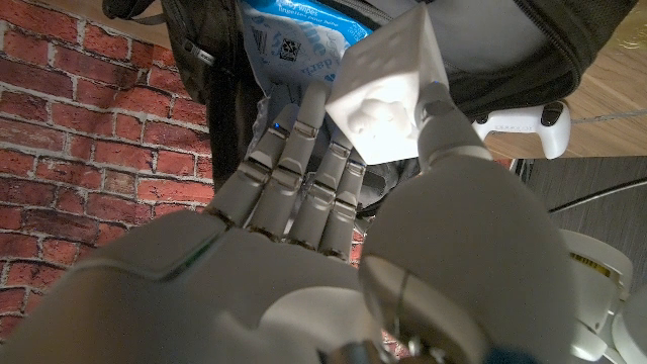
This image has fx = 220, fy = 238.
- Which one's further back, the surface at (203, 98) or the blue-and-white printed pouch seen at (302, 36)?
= surface at (203, 98)
